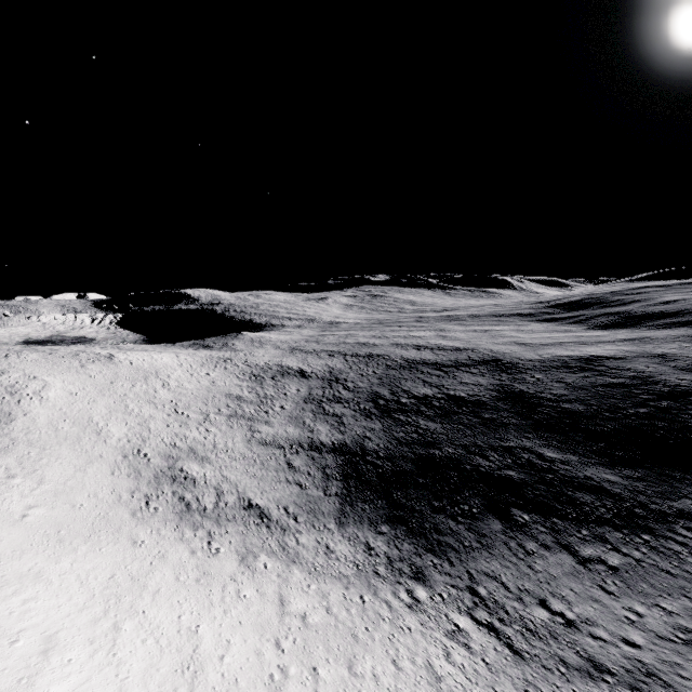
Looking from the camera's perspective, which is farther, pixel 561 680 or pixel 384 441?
pixel 384 441

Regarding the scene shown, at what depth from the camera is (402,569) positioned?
1132 inches

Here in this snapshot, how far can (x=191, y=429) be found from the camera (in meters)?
46.9

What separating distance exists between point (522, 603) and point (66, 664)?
27.0m

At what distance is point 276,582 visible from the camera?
87.5 feet

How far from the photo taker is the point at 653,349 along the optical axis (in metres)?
69.9

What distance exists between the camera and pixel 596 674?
18.8 meters

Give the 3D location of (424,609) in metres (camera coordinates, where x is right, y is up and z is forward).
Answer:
(5.57, -18.71, 24.59)

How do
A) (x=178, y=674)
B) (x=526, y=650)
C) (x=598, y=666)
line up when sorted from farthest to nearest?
(x=526, y=650) > (x=598, y=666) > (x=178, y=674)

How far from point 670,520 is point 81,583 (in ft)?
148

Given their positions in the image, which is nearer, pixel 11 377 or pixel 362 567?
pixel 362 567

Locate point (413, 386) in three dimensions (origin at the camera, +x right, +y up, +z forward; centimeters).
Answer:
(1289, -773, 6600)

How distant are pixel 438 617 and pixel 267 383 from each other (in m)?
50.3

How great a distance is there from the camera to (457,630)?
891 inches

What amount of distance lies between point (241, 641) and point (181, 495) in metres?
18.1

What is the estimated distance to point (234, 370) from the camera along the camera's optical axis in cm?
7331

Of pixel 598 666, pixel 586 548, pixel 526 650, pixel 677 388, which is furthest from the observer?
pixel 677 388

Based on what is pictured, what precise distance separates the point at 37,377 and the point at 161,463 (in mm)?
24359

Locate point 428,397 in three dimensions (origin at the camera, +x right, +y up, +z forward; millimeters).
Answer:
(14523, -9018, 60750)

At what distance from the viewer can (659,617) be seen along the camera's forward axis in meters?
21.3

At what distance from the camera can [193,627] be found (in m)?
21.1

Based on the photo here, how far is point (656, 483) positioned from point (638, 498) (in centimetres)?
340
